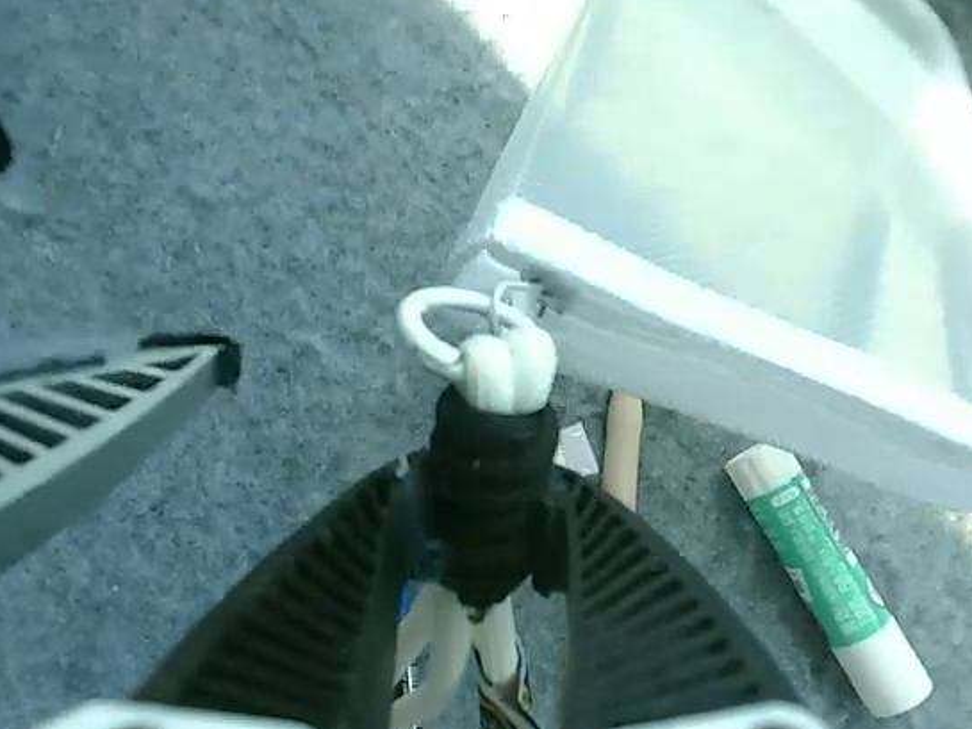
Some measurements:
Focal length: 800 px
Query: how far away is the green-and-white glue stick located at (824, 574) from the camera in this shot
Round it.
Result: It's roughly 23 centimetres from the lens.
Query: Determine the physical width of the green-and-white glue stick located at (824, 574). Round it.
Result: About 2 centimetres, judging by the image.
